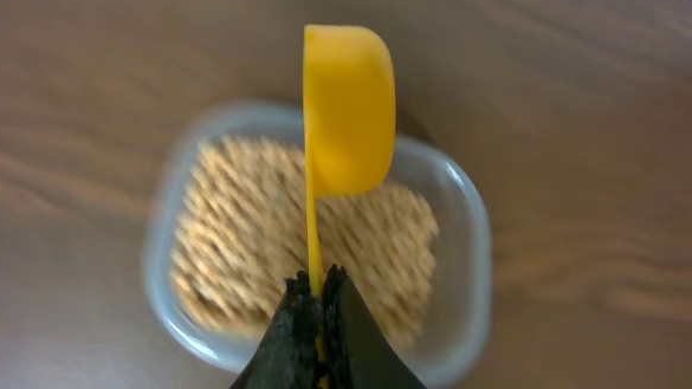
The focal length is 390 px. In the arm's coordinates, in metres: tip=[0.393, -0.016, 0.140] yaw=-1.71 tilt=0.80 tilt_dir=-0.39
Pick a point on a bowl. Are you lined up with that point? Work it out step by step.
Bowl: pixel (440, 358)
Going straight down, the gripper lands at: (308, 315)
Offset right in the picture ≈ 0.084 m
Offset up in the picture ≈ -0.022 m
Picture right, in the arm's axes = (cos(yaw), sin(yaw)) = (cos(-1.71), sin(-1.71)) = (-0.139, -0.990)
Picture up, in the arm's axes = (-sin(yaw), cos(yaw)) = (0.990, -0.139)
Move = offset right · picture right + offset up · picture up = 0.084 · (-0.139, -0.990) + (-0.022) · (0.990, -0.139) = (-0.033, -0.080) m
New position = tip + move = (0.393, -0.016) + (-0.033, -0.080) = (0.360, -0.096) m
Length of the move = √((-0.033)² + (-0.080)²) = 0.087 m
Lined up (within 0.02 m)? 0.087 ≥ 0.02, so no
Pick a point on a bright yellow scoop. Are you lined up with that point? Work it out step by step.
Bright yellow scoop: pixel (349, 79)
Going straight down, the gripper lands at: (308, 315)
Offset right in the picture ≈ 0.011 m
Offset up in the picture ≈ 0.067 m
Picture right, in the arm's axes = (cos(yaw), sin(yaw)) = (cos(-1.71), sin(-1.71)) = (-0.139, -0.990)
Picture up, in the arm's axes = (-sin(yaw), cos(yaw)) = (0.990, -0.139)
Move = offset right · picture right + offset up · picture up = 0.011 · (-0.139, -0.990) + 0.067 · (0.990, -0.139) = (0.065, -0.020) m
New position = tip + move = (0.393, -0.016) + (0.065, -0.020) = (0.458, -0.036) m
Length of the move = √(0.065² + (-0.020)²) = 0.068 m
Lined up (within 0.02 m)? 0.068 ≥ 0.02, so no
